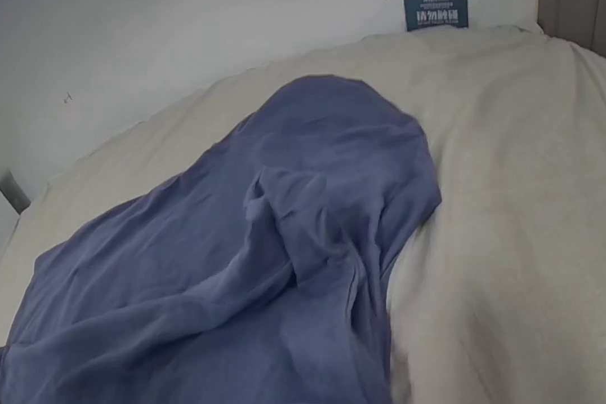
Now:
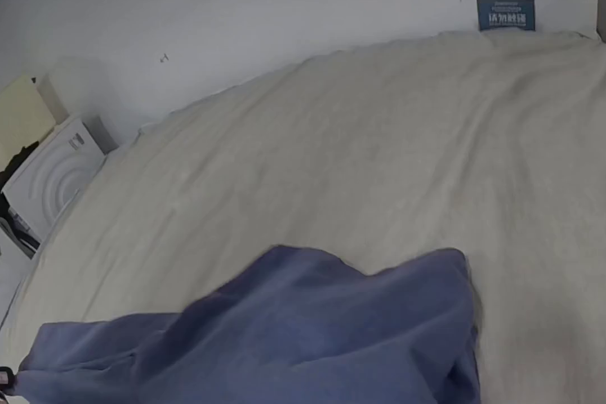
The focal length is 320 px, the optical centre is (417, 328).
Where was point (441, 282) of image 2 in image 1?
out of view
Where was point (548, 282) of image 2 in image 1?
out of view
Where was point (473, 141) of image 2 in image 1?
[447, 201]
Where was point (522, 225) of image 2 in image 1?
[547, 355]
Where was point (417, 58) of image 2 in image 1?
[344, 70]
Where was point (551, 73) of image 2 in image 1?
[515, 83]
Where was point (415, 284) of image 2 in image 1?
out of view
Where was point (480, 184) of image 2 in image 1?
[474, 285]
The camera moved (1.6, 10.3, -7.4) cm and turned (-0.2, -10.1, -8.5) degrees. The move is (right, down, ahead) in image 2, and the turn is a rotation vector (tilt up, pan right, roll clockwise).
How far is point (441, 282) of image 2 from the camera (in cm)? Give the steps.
In image 1: out of view, so can't triangulate
Depth ≈ 19.1 cm
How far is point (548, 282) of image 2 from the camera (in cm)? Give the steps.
In image 1: out of view, so can't triangulate
Depth ≈ 19.5 cm
